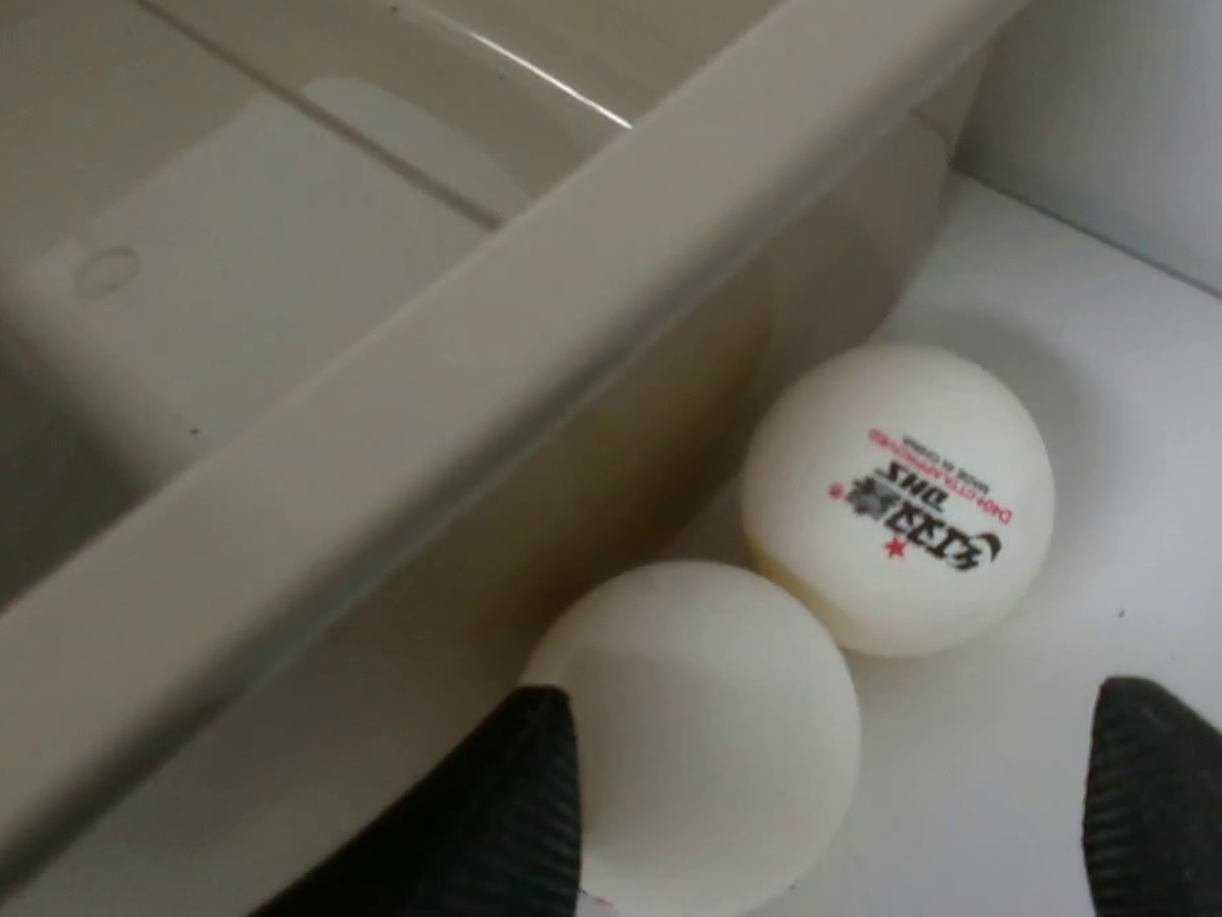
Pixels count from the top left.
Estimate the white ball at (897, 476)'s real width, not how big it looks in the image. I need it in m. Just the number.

0.036

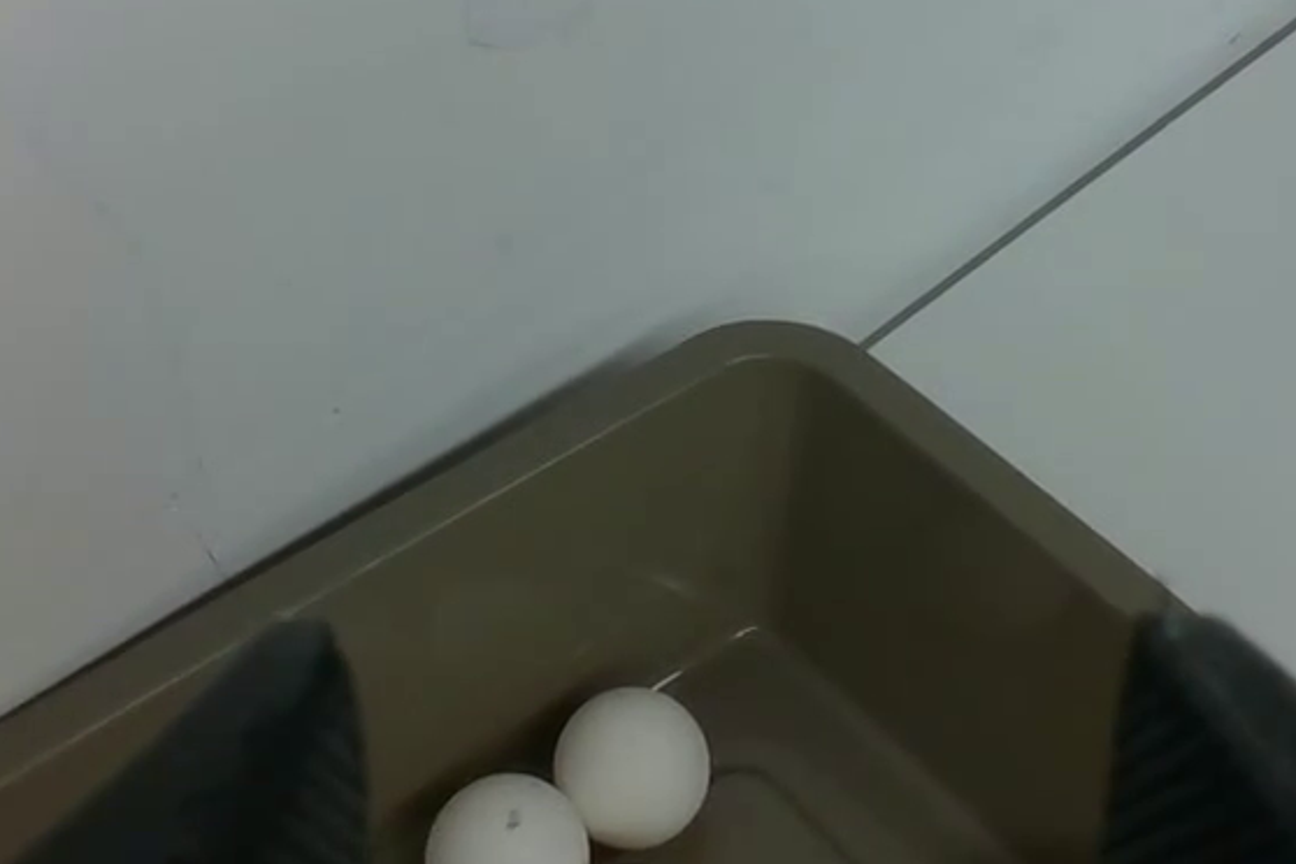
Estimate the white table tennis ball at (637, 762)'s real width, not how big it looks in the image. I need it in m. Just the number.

0.036

